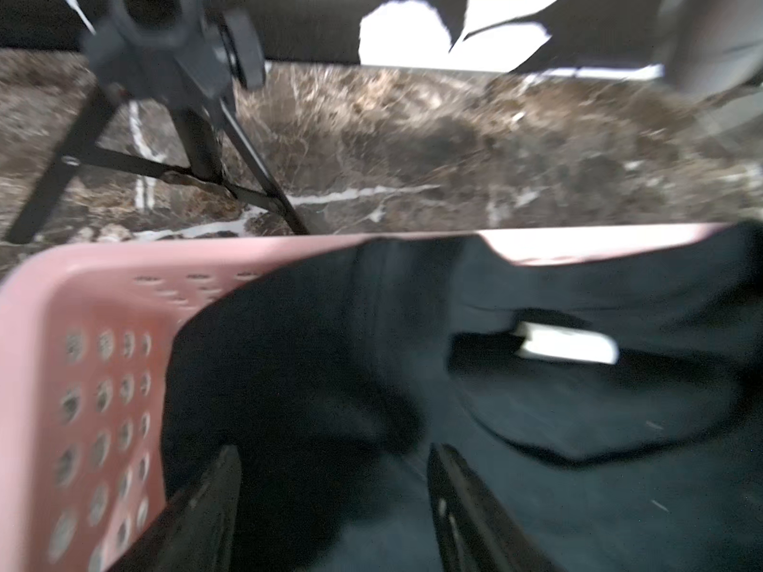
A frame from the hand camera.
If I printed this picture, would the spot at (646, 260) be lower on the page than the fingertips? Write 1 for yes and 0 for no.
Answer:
0
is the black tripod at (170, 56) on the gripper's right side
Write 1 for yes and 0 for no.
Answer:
0
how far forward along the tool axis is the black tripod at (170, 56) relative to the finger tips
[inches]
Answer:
1.8 inches
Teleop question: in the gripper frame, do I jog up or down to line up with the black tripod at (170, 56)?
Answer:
up
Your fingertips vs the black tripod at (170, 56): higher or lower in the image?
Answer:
lower
